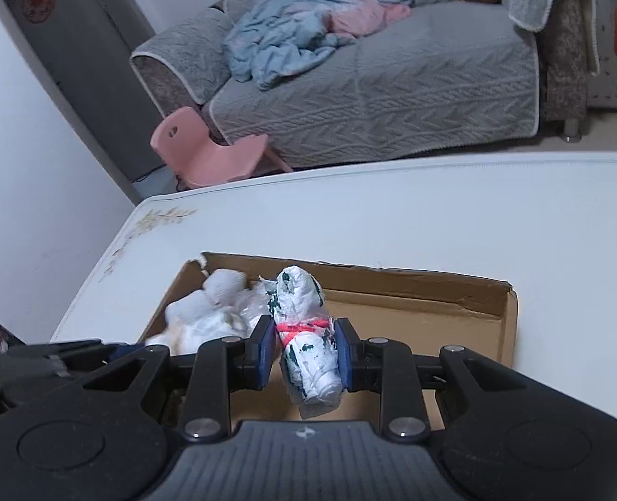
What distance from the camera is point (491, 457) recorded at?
1.73 inches

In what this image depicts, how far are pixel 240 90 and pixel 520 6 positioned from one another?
0.991 m

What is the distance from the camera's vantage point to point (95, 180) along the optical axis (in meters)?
1.293

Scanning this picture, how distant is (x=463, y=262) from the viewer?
0.256m

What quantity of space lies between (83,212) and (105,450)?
1.535 metres

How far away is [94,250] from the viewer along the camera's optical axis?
1302mm

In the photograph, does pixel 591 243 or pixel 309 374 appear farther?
pixel 591 243

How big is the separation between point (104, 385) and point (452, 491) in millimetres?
78

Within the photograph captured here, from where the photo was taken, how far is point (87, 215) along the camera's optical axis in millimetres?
1266

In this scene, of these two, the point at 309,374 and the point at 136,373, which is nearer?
the point at 136,373

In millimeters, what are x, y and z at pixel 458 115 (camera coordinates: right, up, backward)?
(442, 395, -890)

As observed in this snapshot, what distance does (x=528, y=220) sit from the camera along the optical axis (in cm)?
25.0

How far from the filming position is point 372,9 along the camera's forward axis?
1.028 m

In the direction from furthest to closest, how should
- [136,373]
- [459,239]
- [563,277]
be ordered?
[459,239] > [563,277] > [136,373]

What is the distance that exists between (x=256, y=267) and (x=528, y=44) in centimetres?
90.8

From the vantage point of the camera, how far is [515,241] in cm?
24.4

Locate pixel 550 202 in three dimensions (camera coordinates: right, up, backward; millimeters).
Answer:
(215, 42, -249)

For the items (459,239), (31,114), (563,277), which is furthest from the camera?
(31,114)

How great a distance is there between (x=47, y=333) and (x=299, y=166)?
1.245 metres

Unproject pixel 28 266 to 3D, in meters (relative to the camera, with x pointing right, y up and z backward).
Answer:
(-1.102, -0.067, -1.024)

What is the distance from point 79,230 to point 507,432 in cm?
156.3

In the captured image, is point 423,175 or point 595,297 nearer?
point 595,297

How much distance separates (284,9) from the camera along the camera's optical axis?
1.066 m
